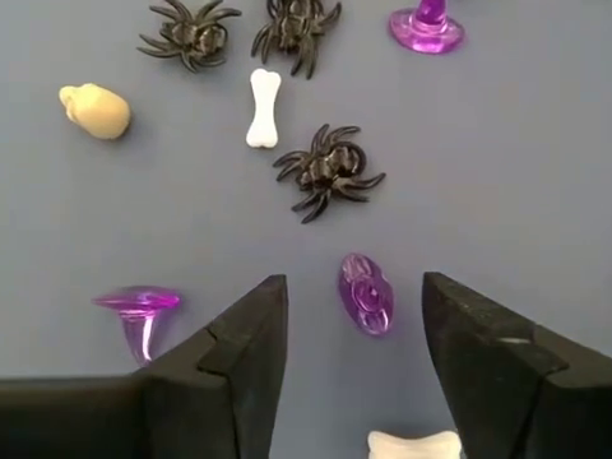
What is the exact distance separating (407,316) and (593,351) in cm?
5.9

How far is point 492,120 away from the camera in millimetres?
129

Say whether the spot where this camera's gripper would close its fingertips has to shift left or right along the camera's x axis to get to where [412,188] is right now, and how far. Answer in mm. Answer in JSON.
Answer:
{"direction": "right", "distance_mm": 21}

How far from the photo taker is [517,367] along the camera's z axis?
2.51 inches

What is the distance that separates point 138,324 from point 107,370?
1.7 cm

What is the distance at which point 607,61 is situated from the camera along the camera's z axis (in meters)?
0.13

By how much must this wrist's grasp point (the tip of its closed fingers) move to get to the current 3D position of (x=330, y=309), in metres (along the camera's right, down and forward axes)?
(-0.005, 0.005, 0.013)

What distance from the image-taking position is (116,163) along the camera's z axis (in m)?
0.13

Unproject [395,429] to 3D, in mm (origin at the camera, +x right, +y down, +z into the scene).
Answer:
(26, 57, 116)

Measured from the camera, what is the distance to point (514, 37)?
0.438 ft

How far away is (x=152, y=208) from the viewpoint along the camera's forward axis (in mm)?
130

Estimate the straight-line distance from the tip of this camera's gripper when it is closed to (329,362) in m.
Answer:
0.02

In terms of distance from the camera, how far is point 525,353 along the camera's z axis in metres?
0.06

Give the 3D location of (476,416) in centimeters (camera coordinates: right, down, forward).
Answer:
(3.2, 3.5, 7.7)

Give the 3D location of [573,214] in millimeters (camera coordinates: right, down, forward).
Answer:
(81, -4, 123)

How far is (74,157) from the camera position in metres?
0.14

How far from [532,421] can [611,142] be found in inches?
4.16

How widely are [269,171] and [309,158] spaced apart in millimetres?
13

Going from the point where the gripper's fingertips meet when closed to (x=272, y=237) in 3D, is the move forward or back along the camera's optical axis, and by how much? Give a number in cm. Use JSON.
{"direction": "forward", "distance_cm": 1.8}

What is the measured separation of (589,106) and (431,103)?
50mm

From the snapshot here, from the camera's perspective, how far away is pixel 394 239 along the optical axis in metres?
0.12

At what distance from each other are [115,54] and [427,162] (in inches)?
4.34
